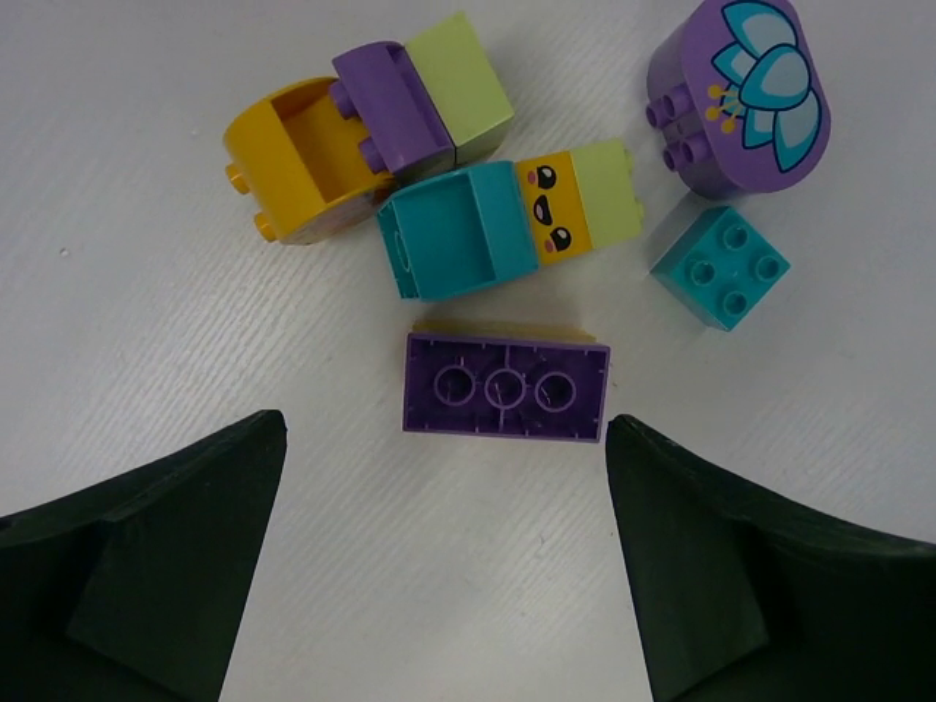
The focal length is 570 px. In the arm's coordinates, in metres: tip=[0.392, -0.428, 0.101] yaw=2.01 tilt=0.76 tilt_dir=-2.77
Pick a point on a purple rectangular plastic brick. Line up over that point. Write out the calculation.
Purple rectangular plastic brick: at (505, 388)
Spot straight below the gripper: (438, 398)
Offset right in the image ≈ 0.022 m
Offset up in the image ≈ 0.004 m
Image right, in the arm's axes = (cos(yaw), sin(yaw)) = (cos(2.01), sin(2.01)) = (-0.425, 0.905)
Image up, in the arm's axes = (-sin(yaw), cos(yaw)) = (-0.905, -0.425)
Move = offset right × image right + offset up × image up = 0.022 × (-0.425, 0.905) + 0.004 × (-0.905, -0.425) = (-0.013, 0.018) m
Target = tip + move = (0.392, -0.428) + (-0.013, 0.018) = (0.379, -0.410) m
Distance to move = √((-0.013)² + 0.018²) = 0.022 m
Already lined up (within 0.02 m)? 0.022 ≥ 0.02, so no
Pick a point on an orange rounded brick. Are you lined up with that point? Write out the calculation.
Orange rounded brick: at (285, 164)
Spot straight below the gripper: (438, 398)
Offset right in the image ≈ -0.039 m
Offset up in the image ≈ 0.067 m
Image right, in the arm's axes = (cos(yaw), sin(yaw)) = (cos(2.01), sin(2.01)) = (-0.425, 0.905)
Image up, in the arm's axes = (-sin(yaw), cos(yaw)) = (-0.905, -0.425)
Move = offset right × image right + offset up × image up = -0.039 × (-0.425, 0.905) + 0.067 × (-0.905, -0.425) = (-0.044, -0.064) m
Target = tip + move = (0.392, -0.428) + (-0.044, -0.064) = (0.348, -0.492) m
Distance to move = √((-0.044)² + (-0.064)²) = 0.078 m
Lined up (within 0.02 m)? 0.078 ≥ 0.02, so no
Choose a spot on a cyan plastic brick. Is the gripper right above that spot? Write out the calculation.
Cyan plastic brick: at (451, 234)
Spot straight below the gripper: (438, 398)
Offset right in the image ≈ 0.003 m
Offset up in the image ≈ 0.051 m
Image right, in the arm's axes = (cos(yaw), sin(yaw)) = (cos(2.01), sin(2.01)) = (-0.425, 0.905)
Image up, in the arm's axes = (-sin(yaw), cos(yaw)) = (-0.905, -0.425)
Move = offset right × image right + offset up × image up = 0.003 × (-0.425, 0.905) + 0.051 × (-0.905, -0.425) = (-0.047, -0.019) m
Target = tip + move = (0.392, -0.428) + (-0.047, -0.019) = (0.345, -0.447) m
Distance to move = √((-0.047)² + (-0.019)²) = 0.051 m
Lined up (within 0.02 m)? 0.051 ≥ 0.02, so no
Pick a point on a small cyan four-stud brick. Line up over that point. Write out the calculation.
Small cyan four-stud brick: at (720, 266)
Spot straight below the gripper: (438, 398)
Offset right in the image ≈ 0.098 m
Offset up in the image ≈ 0.044 m
Image right, in the arm's axes = (cos(yaw), sin(yaw)) = (cos(2.01), sin(2.01)) = (-0.425, 0.905)
Image up, in the arm's axes = (-sin(yaw), cos(yaw)) = (-0.905, -0.425)
Move = offset right × image right + offset up × image up = 0.098 × (-0.425, 0.905) + 0.044 × (-0.905, -0.425) = (-0.081, 0.070) m
Target = tip + move = (0.392, -0.428) + (-0.081, 0.070) = (0.311, -0.358) m
Distance to move = √((-0.081)² + 0.070²) = 0.107 m
Already lined up (within 0.02 m)? 0.107 ≥ 0.02, so no
